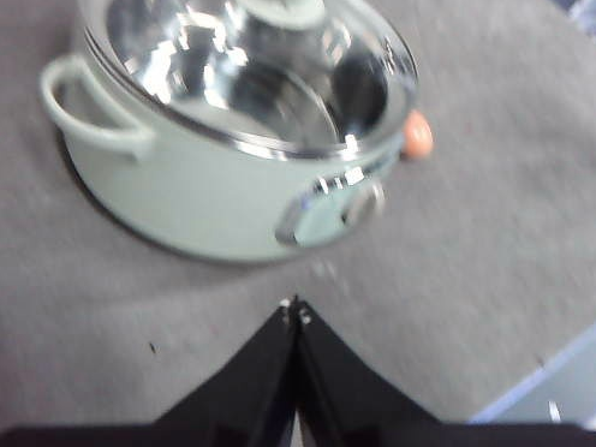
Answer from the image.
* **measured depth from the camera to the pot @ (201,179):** 323 mm.
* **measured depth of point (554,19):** 939 mm.
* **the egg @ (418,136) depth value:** 558 mm.
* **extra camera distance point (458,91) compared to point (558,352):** 204 mm.
